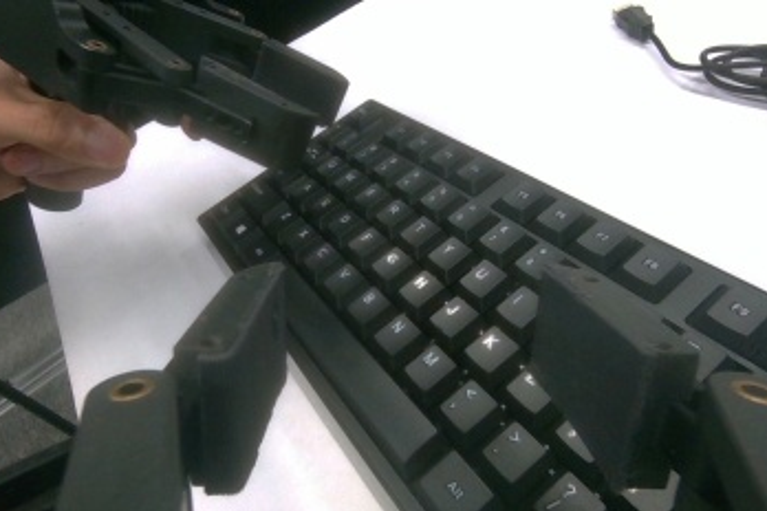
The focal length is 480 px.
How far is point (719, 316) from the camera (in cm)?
14.3
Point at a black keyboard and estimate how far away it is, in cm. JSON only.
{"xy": [415, 230], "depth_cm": 20.5}
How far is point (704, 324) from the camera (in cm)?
14.5
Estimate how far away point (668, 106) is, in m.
0.244
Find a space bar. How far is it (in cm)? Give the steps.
Position in the image: (397, 426)
Endpoints: (336, 387), (372, 358)
Apparent span = √((372 − 336)² + (387 − 358)²) = 46 px
Real span ≈ 1.6 cm
Depth = focal length × real span / apparent span = 480 × 1.6 / 46 = 16.7 cm
